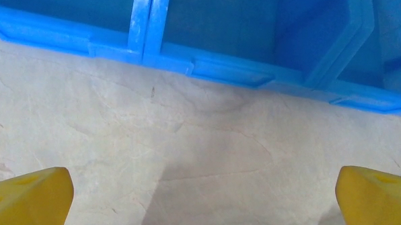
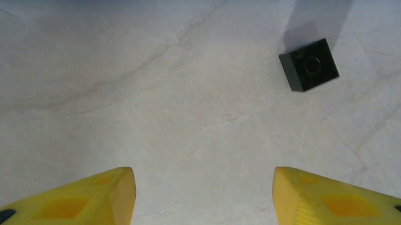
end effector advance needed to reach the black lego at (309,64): 113 mm
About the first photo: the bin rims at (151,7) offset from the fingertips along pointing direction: 120 mm
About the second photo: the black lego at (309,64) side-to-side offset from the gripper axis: 79 mm to the right
